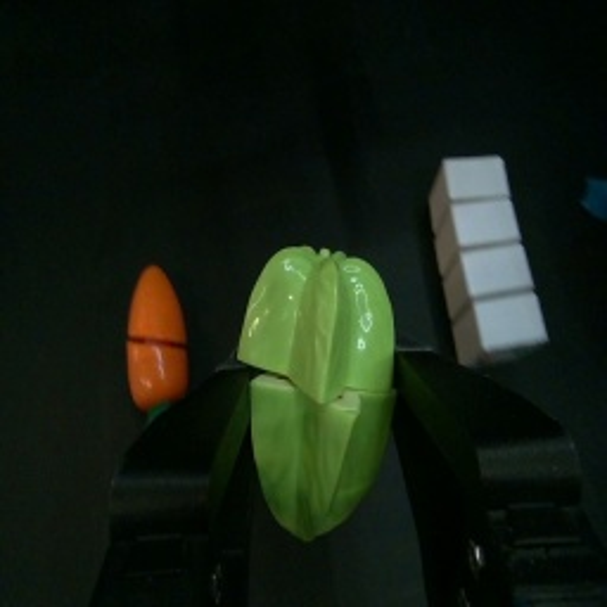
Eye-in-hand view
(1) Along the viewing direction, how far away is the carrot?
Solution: 8.4 inches
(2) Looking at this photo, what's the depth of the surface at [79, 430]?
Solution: 8.8 inches
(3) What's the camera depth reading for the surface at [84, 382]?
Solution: 9.1 inches
